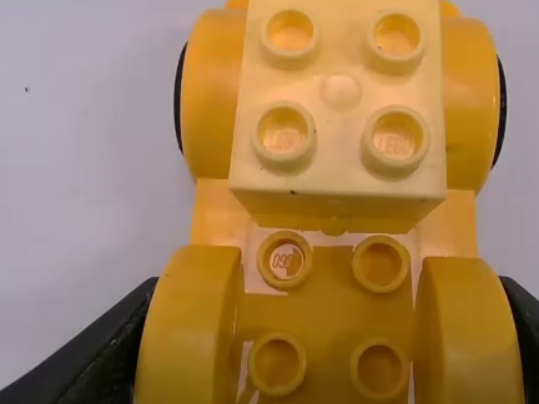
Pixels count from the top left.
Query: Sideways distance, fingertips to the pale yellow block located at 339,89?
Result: 0.3 cm to the right
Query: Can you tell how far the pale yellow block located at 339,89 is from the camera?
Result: 7.4 cm
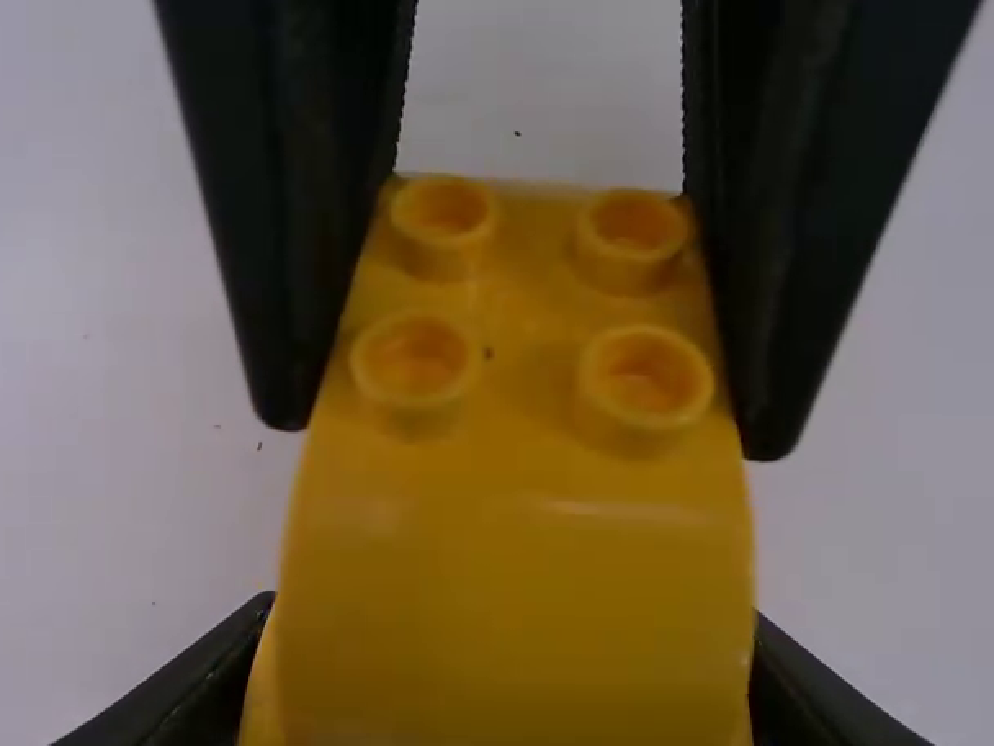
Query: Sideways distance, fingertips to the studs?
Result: 1.2 cm to the right
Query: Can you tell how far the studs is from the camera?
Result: 5.0 cm
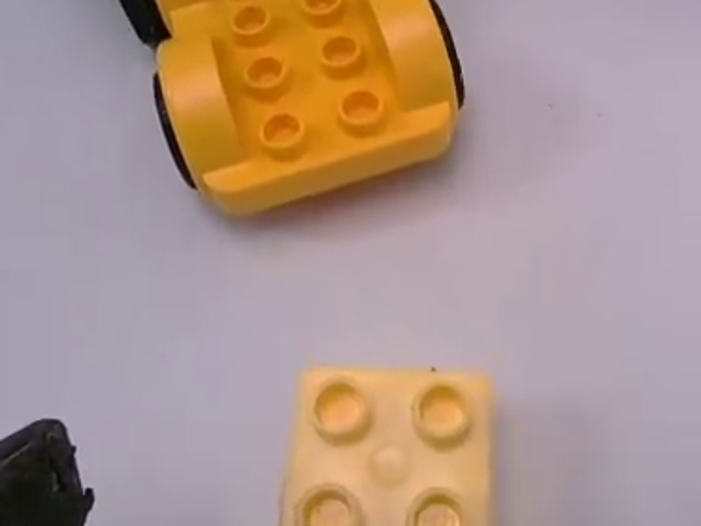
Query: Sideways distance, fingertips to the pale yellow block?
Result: 0.8 cm to the left
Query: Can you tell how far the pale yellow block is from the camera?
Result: 10.8 cm
